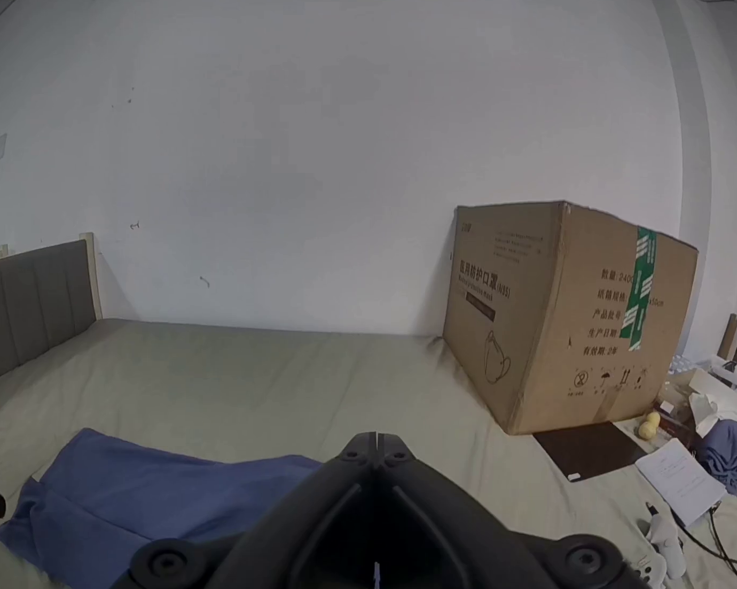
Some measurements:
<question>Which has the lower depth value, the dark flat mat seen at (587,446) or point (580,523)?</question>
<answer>point (580,523)</answer>
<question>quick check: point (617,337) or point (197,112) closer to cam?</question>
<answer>point (617,337)</answer>
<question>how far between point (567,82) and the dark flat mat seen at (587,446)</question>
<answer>1380 millimeters</answer>
